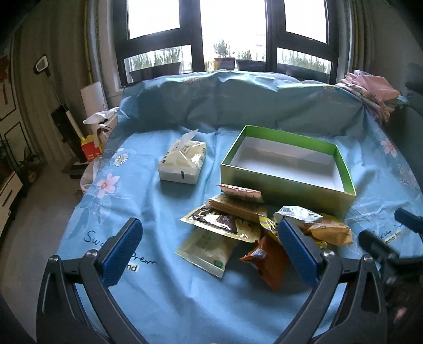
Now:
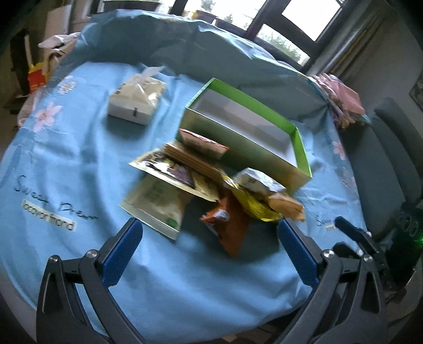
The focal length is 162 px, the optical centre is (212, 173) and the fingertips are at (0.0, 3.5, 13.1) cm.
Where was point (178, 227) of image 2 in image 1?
[223, 267]
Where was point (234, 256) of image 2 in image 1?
[276, 290]
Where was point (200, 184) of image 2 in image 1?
[242, 229]
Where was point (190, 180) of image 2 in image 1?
[233, 227]
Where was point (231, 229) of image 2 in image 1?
[270, 265]
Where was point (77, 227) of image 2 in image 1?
[139, 269]
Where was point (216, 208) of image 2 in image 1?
[255, 248]
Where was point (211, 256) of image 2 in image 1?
[255, 290]
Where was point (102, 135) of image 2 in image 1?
[157, 198]
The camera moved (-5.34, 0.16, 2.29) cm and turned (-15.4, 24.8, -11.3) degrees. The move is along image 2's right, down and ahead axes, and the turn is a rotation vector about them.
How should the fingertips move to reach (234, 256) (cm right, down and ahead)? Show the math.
In image 1: (276, 290)
Lens distortion: too large to triangulate
Depth by eye ≈ 19.2 cm
Right of the camera ≈ 2.9 cm
Down from the camera ≈ 10.9 cm
Offset = (right, down, depth) - fingertips = (2.9, 10.9, 19.2) - (0.0, 3.5, 13.1) = (2.9, 7.4, 6.1) cm
Between the fingers? no
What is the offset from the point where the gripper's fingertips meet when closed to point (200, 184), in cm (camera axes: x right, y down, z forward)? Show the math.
In image 1: (242, 229)
Lens distortion: small
Corrected for the turn = (242, 229) rotated by (15.4, -24.8, 11.3) degrees = (164, 181)
Shift in x = 164 - 200 = -36 px
Pixels from centre = 164 - 212 = -48 px
Depth = (focal length * move right - pixels from centre * move ahead) / shift = (162 * (-5.34) - (-48) * 2.29) / (-36) = (-865.08 - (-109.92)) / (-36) = -755.16 / (-36) = 21.0 cm
Right of the camera = (x - centre x) * depth / focal length = (200 - 212) * 21.0 / 162 = -1.6 cm
Down from the camera = (y - centre y) * depth / focal length = (184 - 173) * 21.0 / 162 = 1.4 cm
Offset = (right, down, depth) - fingertips = (-1.6, 1.4, 21.0) - (0.0, 3.5, 13.1) = (-1.6, -2.1, 7.9) cm
Between the fingers? no
